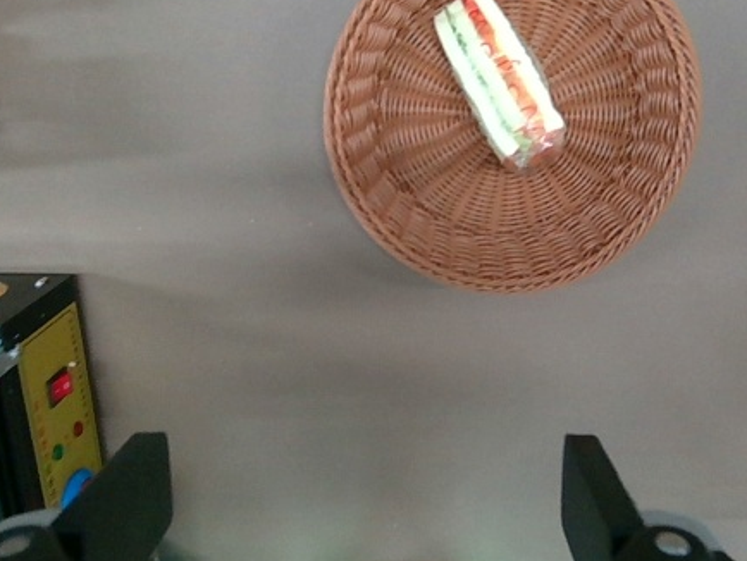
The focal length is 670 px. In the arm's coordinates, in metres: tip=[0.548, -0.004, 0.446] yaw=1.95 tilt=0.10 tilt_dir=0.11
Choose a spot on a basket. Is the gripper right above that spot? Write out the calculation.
Basket: pixel (384, 154)
Where the gripper would land: (416, 164)
Gap right in the picture ≈ -0.027 m
Gap up in the picture ≈ 0.010 m
Picture right, in the arm's axes = (cos(yaw), sin(yaw)) = (cos(1.95), sin(1.95)) = (-0.370, 0.929)
Picture up, in the arm's axes = (-sin(yaw), cos(yaw)) = (-0.929, -0.370)
Move = gap right * picture right + gap up * picture up = -0.027 * (-0.370, 0.929) + 0.010 * (-0.929, -0.370) = (0.001, -0.029) m
New position = tip + move = (0.548, -0.004) + (0.001, -0.029) = (0.549, -0.033) m
Distance to move = sqrt(0.001^2 + (-0.029)^2) = 0.029 m
Lined up (within 0.02 m)? 0.029 >= 0.02, so no
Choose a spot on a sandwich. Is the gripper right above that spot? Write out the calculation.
Sandwich: pixel (498, 74)
Where the gripper would land: (416, 164)
Gap right in the picture ≈ 0.061 m
Gap up in the picture ≈ 0.078 m
Picture right, in the arm's axes = (cos(yaw), sin(yaw)) = (cos(1.95), sin(1.95)) = (-0.370, 0.929)
Picture up, in the arm's axes = (-sin(yaw), cos(yaw)) = (-0.929, -0.370)
Move = gap right * picture right + gap up * picture up = 0.061 * (-0.370, 0.929) + 0.078 * (-0.929, -0.370) = (-0.095, 0.028) m
New position = tip + move = (0.548, -0.004) + (-0.095, 0.028) = (0.453, 0.024) m
Distance to move = sqrt((-0.095)^2 + 0.028^2) = 0.099 m
Lined up (within 0.02 m)? 0.099 >= 0.02, so no
